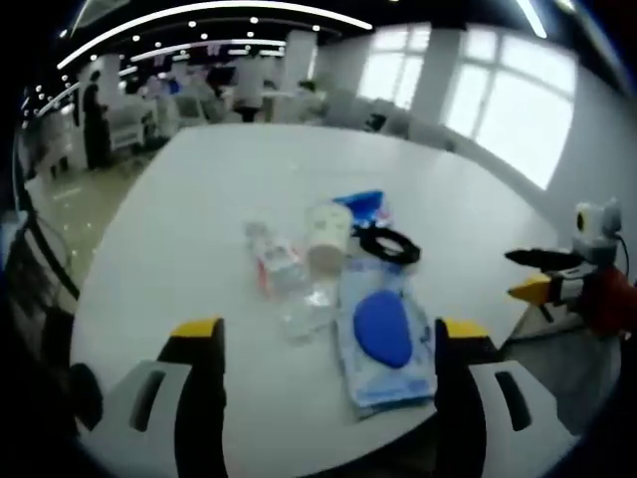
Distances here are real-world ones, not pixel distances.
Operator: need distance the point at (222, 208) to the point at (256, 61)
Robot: 8.3 ft.
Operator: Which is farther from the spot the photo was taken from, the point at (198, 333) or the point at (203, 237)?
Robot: The point at (203, 237).
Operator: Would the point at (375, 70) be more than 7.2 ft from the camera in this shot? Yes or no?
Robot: Yes.
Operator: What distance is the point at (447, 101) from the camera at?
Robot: 7.0 ft.
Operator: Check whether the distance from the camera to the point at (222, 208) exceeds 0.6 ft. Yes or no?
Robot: Yes.
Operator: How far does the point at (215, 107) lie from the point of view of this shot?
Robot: 5.5 ft.
